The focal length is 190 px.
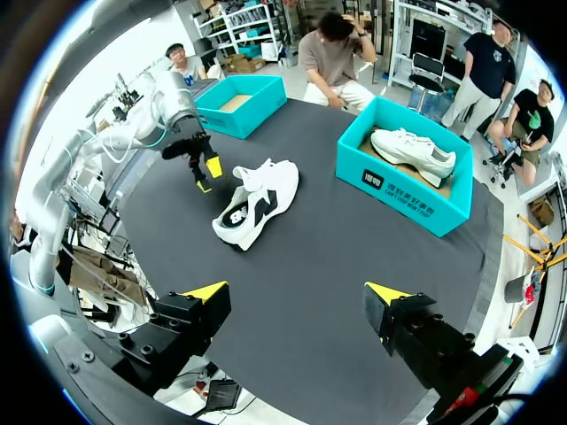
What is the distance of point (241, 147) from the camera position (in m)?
0.653

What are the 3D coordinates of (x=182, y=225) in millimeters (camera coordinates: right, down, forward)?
(-395, 25, 555)

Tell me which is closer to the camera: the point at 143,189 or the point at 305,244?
the point at 305,244

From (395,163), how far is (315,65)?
3.416 ft

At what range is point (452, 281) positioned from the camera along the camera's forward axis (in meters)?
0.362

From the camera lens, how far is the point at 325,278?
43.1cm

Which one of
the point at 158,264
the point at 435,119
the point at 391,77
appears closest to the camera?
the point at 158,264

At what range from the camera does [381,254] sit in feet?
1.414

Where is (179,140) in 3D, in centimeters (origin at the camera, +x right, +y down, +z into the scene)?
(-25.7, -17.0, 32.1)

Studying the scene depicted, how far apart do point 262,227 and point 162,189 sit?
53.7cm

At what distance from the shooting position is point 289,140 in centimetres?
62.9

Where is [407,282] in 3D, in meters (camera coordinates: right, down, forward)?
(0.276, 0.164, 0.391)

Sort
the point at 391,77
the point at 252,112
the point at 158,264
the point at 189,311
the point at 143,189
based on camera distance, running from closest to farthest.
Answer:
the point at 189,311 → the point at 158,264 → the point at 252,112 → the point at 143,189 → the point at 391,77

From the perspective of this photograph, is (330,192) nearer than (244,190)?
No

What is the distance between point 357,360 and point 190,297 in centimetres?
44.9

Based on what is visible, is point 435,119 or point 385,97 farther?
point 385,97

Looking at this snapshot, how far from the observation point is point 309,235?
47.9 cm

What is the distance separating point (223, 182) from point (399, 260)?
1.933 feet

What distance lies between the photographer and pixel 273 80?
65.4 centimetres

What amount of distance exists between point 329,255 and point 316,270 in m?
0.048

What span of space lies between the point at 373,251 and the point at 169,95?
66.1 centimetres

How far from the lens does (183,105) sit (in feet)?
1.069

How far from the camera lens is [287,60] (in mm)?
2443
